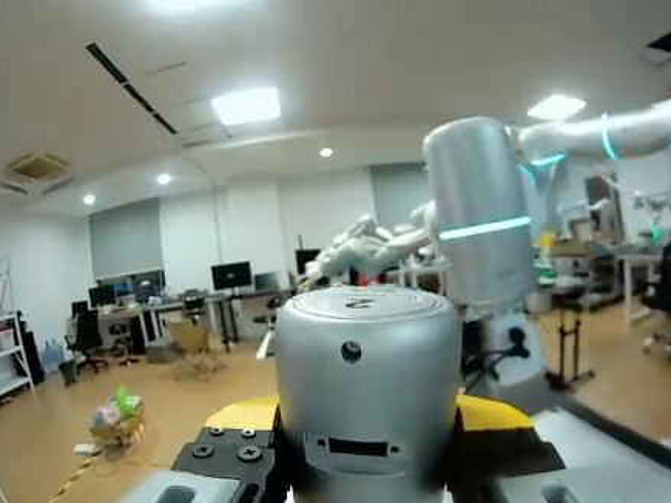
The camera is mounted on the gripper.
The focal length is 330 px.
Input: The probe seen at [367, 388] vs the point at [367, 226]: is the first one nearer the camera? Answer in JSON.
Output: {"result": true}
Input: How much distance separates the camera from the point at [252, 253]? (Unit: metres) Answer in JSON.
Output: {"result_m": 4.738}
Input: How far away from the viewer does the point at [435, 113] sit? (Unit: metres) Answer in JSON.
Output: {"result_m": 3.523}
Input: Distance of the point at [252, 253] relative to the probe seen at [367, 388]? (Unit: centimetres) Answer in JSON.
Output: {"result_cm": 483.3}
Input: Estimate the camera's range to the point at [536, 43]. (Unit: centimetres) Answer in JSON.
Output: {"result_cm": 192.8}
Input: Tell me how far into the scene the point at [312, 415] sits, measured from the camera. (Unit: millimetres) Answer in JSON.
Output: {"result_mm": 71}
